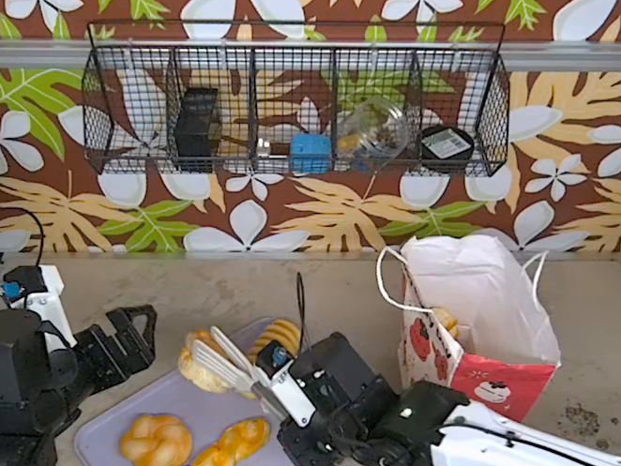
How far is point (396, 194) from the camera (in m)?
1.178
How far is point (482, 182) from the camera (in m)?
1.165
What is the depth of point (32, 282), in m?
0.686
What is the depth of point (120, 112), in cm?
103.7
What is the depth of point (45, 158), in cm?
111.9
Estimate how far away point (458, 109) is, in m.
1.035
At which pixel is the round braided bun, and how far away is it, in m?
(153, 444), 0.963 m
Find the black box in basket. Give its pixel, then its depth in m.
(195, 124), 1.028 m
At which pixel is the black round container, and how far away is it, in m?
(445, 144), 0.975 m
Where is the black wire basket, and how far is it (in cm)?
(199, 99), 99.4 cm
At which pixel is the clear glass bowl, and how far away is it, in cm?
(378, 138), 97.1 cm
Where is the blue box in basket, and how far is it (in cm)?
(310, 154), 97.0 cm
